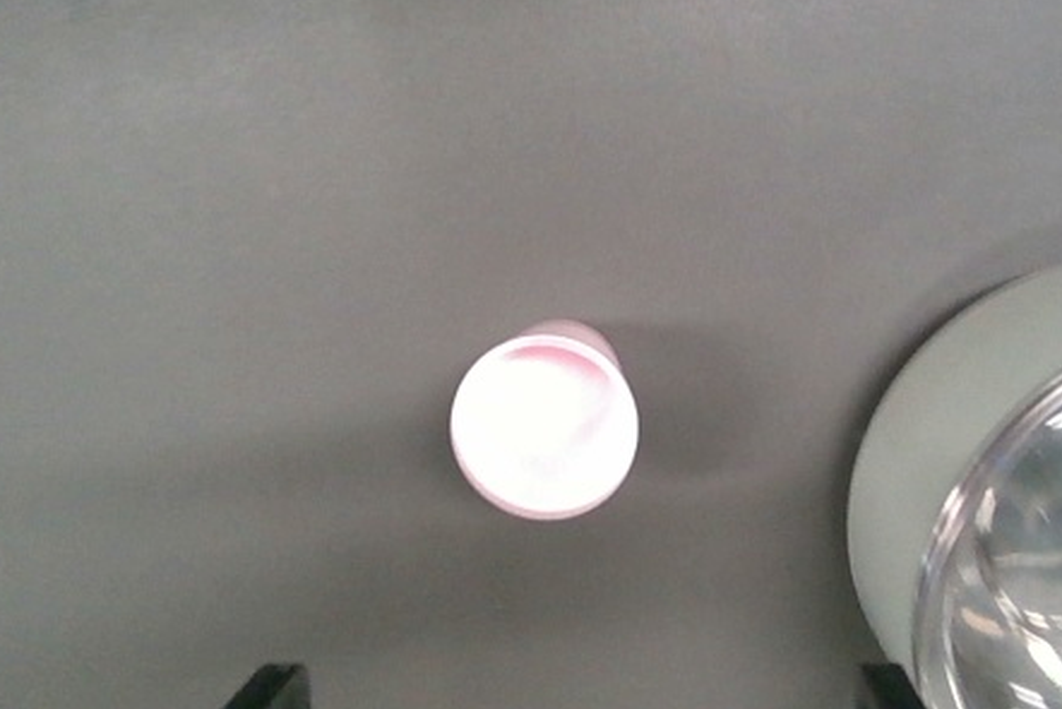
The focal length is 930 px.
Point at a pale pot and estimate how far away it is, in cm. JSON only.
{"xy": [933, 438], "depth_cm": 38.0}
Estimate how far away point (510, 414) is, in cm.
40.2
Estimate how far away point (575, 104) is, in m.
0.433
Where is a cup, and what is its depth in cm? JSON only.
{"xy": [544, 424], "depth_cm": 40.5}
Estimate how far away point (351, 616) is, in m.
0.491
